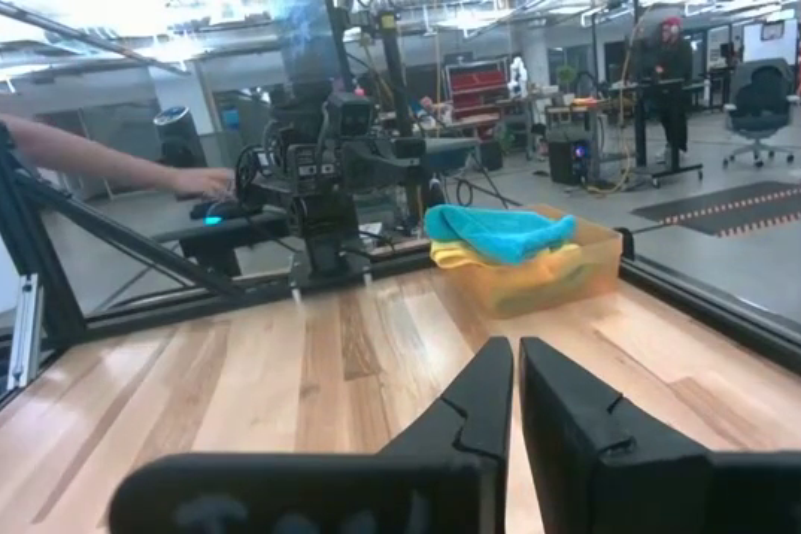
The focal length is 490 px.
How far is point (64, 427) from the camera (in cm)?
46.4
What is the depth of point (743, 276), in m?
2.59
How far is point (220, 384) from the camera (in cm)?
50.5
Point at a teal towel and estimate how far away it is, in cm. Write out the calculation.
Pixel: (506, 233)
Opposite edges: (425, 229), (564, 241)
Span in the image = sqrt((564 - 425)^2 + (241 - 229)^2) = 140 px
Real span: about 16.9 cm
Depth = focal length * real span / span in the image = 490 * 16.9 / 140 = 59.1 cm
